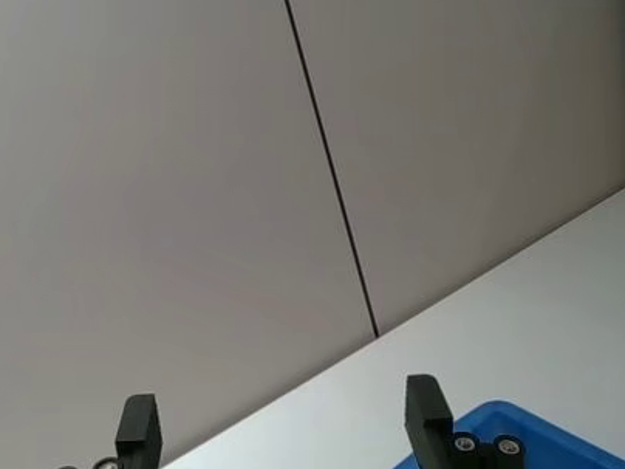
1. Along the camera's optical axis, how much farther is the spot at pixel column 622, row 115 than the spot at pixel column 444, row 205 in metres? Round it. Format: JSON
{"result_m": 0.12}
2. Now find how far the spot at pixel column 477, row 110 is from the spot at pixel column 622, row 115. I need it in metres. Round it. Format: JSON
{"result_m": 0.24}
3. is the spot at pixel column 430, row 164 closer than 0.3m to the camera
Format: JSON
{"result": false}
